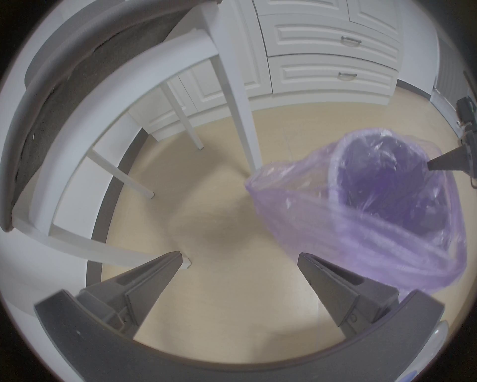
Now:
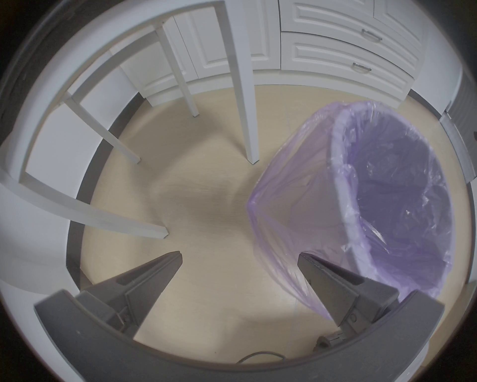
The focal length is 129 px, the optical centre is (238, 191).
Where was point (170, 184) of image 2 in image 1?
[186, 217]
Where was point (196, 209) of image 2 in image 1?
[215, 238]
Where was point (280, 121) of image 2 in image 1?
[280, 144]
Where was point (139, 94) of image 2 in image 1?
[142, 130]
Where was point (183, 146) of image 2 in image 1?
[194, 180]
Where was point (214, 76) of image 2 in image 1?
[212, 108]
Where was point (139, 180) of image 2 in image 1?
[156, 214]
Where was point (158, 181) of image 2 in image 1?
[174, 215]
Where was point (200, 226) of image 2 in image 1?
[220, 254]
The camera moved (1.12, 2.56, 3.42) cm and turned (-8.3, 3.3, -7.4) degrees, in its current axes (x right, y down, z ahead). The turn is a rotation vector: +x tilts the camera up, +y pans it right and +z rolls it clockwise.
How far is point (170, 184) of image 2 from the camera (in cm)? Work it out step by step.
Match in image 1: (186, 217)
Lens distortion: too large to triangulate
Estimated depth ≈ 39.0 cm
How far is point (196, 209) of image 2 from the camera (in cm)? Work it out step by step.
Match in image 1: (215, 238)
Lens distortion: small
Without the rotation = (215, 238) rotated by (8.3, -3.3, 7.4) degrees = (204, 215)
Shift in x = 204 − 196 = 8 px, too small to triangulate
Estimated depth ≈ 34.1 cm
